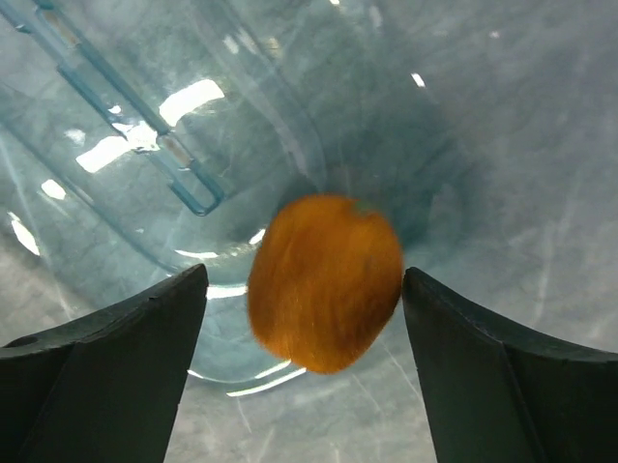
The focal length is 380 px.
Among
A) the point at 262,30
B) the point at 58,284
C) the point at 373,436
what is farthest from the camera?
the point at 373,436

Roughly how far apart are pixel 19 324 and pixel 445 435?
0.209 meters

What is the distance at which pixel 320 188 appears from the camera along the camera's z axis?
157mm

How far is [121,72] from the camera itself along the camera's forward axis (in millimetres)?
143

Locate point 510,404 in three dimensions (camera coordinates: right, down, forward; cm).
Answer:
(3.7, 3.2, 6.8)

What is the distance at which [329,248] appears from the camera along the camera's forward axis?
0.121m

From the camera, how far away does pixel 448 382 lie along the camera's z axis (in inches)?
3.93

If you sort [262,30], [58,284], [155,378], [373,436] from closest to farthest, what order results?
[155,378] → [262,30] → [58,284] → [373,436]

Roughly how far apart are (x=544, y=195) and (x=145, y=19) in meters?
0.168

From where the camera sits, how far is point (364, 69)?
0.138 m

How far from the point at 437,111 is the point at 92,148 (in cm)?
13.9

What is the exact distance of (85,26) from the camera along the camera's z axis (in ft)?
0.452

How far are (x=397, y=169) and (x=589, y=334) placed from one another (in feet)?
0.419

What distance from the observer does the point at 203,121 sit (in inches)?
5.86

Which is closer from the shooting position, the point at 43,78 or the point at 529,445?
the point at 529,445

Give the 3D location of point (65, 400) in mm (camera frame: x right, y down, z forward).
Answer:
(-44, 30, 68)

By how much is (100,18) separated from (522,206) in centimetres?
17.8

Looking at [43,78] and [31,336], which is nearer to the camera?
[31,336]

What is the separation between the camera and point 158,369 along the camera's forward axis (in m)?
0.108

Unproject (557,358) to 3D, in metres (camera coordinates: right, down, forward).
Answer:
(0.040, 0.020, 0.060)

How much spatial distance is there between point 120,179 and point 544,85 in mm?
171

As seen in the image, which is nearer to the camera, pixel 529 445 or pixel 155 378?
pixel 529 445

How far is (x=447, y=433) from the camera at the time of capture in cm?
10.1
